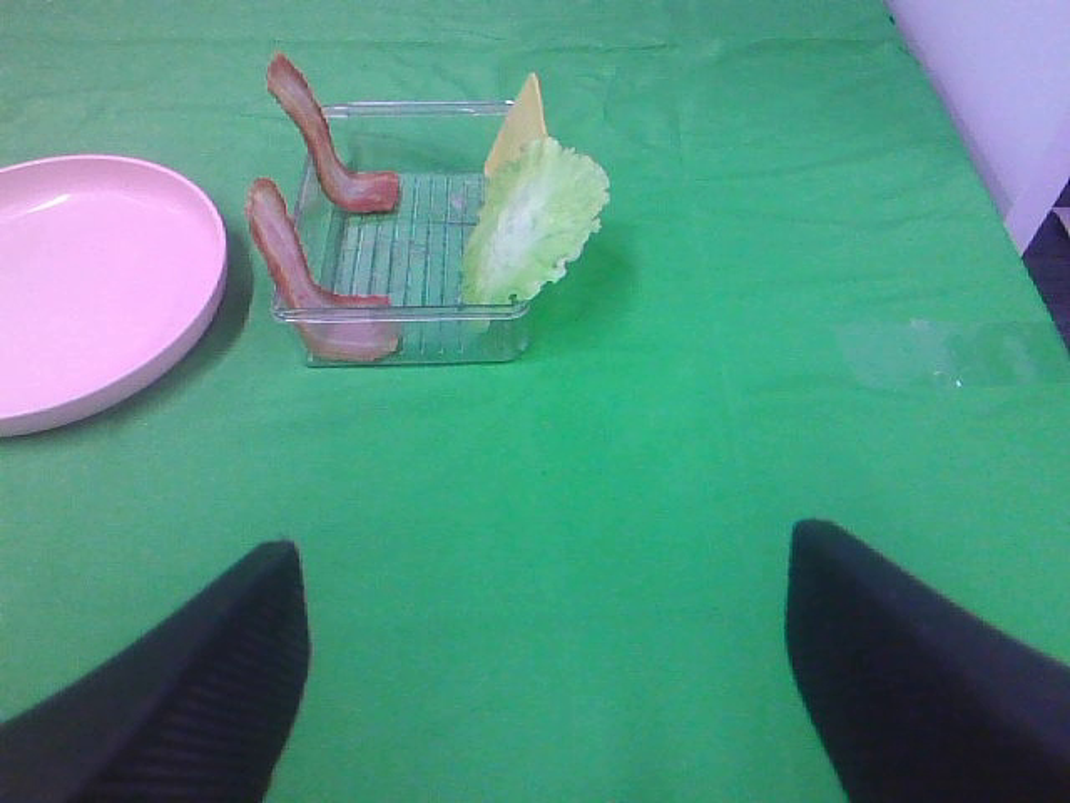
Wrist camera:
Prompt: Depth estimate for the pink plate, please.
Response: 49 centimetres

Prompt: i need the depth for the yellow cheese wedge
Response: 50 centimetres

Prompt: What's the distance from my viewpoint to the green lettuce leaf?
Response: 45 centimetres

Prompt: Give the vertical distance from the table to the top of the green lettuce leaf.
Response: 7 centimetres

